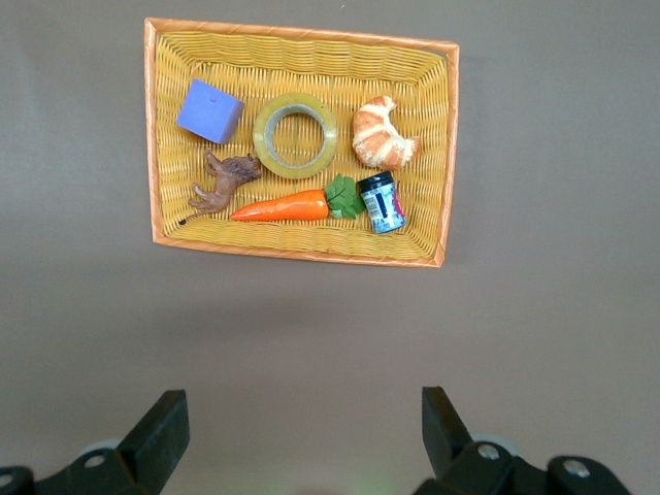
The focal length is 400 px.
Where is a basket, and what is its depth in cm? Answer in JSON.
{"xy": [255, 62], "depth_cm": 54.0}
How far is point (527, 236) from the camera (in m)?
0.59
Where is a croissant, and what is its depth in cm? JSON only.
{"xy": [378, 146], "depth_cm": 52.9}
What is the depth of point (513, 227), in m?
0.59
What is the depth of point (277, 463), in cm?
64.9
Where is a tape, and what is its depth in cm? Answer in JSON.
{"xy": [290, 103], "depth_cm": 52.7}
